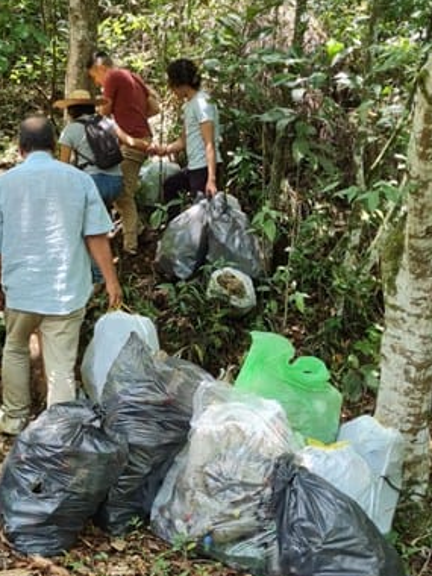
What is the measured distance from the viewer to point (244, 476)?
3492mm

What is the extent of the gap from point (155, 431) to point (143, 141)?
9.68ft

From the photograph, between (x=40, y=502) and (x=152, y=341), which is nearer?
(x=40, y=502)

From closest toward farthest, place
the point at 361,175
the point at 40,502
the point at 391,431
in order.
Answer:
the point at 40,502 → the point at 391,431 → the point at 361,175

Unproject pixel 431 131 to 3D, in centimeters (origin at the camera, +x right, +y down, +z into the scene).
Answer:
(94, -69, 370)

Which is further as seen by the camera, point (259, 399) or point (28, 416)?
point (28, 416)

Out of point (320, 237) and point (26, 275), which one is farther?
point (320, 237)

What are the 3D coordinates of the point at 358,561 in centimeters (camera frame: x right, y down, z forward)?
(54, 104, 317)

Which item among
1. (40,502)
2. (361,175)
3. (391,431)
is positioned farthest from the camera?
(361,175)

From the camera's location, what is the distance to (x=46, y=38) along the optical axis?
21.0 feet

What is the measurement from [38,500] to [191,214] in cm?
286

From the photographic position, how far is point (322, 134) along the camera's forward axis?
267 inches

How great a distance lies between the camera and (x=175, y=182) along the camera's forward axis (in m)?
6.55

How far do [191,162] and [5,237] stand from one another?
6.68 feet

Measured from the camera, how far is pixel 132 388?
3.82 metres

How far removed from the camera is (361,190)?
210 inches

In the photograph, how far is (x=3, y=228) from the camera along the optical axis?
435 cm

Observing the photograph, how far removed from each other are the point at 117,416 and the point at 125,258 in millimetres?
2794

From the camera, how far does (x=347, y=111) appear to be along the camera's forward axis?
6955 millimetres

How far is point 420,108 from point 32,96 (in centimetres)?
524

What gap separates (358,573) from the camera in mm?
3151

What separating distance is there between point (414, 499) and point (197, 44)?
463 centimetres

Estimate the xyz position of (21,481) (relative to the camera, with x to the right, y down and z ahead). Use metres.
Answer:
(-0.81, 0.81, 3.38)
